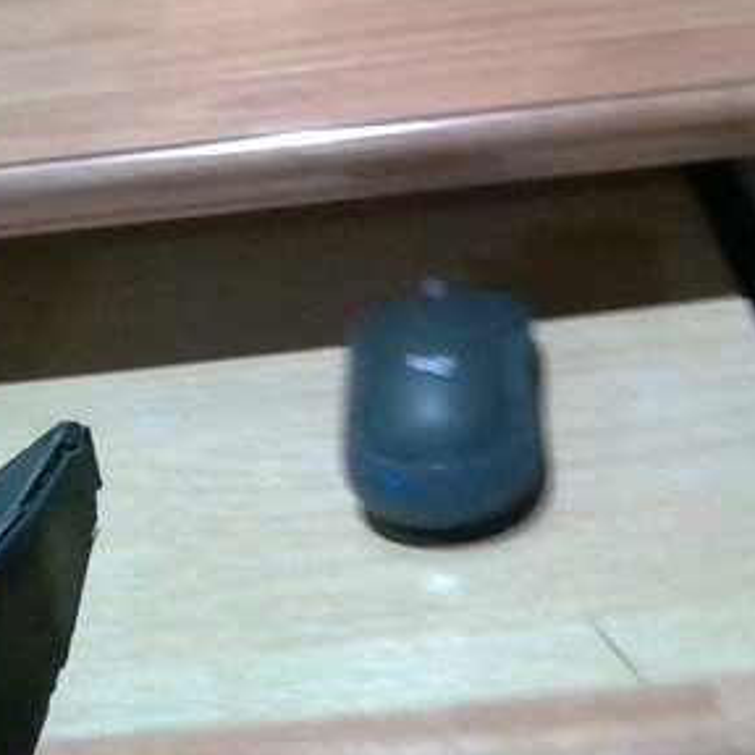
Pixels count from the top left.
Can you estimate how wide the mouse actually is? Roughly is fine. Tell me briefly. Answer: About 5 centimeters.
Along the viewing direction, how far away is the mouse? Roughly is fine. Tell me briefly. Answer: The depth is 27 centimeters.
